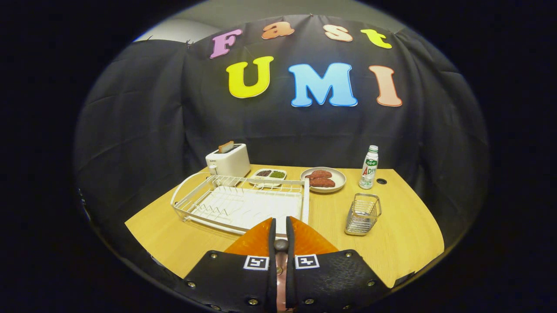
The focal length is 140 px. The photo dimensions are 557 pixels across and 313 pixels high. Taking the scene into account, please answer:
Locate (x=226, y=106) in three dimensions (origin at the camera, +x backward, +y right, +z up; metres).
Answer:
(-0.765, -0.347, 0.390)

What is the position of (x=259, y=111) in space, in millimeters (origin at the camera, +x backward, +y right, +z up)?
(-744, -132, 328)

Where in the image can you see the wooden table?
(404,226)

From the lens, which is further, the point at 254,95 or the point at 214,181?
the point at 254,95

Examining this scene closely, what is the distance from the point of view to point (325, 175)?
628 millimetres

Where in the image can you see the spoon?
(280, 244)

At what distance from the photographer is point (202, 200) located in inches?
19.19

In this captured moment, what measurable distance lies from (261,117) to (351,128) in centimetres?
49.5

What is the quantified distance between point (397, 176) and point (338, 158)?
0.363m

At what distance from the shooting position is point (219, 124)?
81.0 cm

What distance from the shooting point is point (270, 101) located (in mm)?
713

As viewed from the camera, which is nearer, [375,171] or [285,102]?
[375,171]

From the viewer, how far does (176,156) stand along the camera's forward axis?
81.6 centimetres

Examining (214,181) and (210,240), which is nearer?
(210,240)

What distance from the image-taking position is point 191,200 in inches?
19.06

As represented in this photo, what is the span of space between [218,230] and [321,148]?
65.2cm

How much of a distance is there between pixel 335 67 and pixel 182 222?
3.469ft

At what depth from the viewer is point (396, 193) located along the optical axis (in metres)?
0.439

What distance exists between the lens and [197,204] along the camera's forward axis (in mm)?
457
